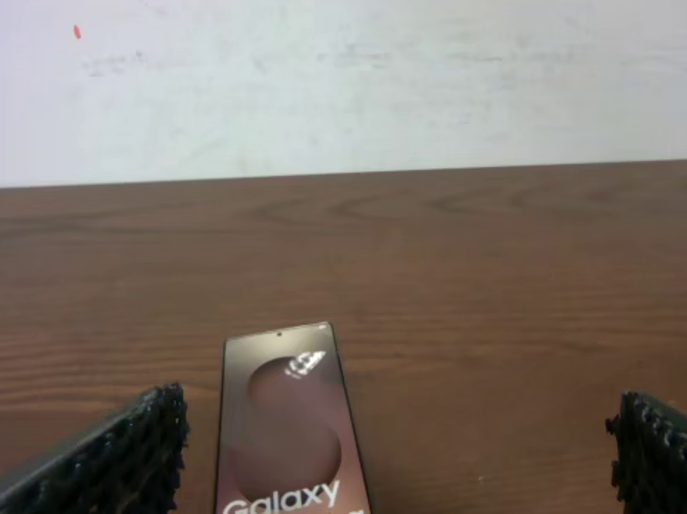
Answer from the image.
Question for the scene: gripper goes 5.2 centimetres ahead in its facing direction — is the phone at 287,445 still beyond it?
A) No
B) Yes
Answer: B
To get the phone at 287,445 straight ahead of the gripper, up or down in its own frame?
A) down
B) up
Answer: A
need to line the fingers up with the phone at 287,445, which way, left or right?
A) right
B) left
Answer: B
